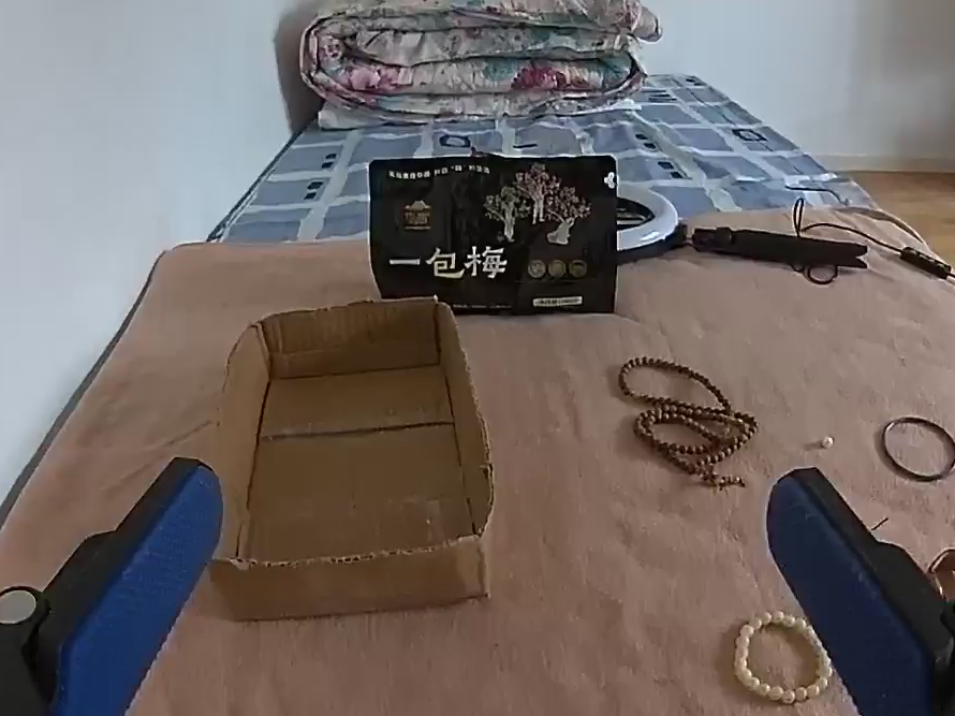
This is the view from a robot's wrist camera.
Q: Could you tell me how long the black snack bag is in the real world in centimetres? Answer in a sentence.
A: Lengthwise, the black snack bag comes in at around 23.4 cm.
Q: For a 21 cm opening, is the black snack bag narrow enough? Write 1 for yes and 0 for no.
A: 1
Q: Is the cardboard box @ 351,463 or the black snack bag the nearer one? Answer in a sentence.
A: Between the cardboard box @ 351,463 and the black snack bag, the one that comes first in depth is the cardboard box.
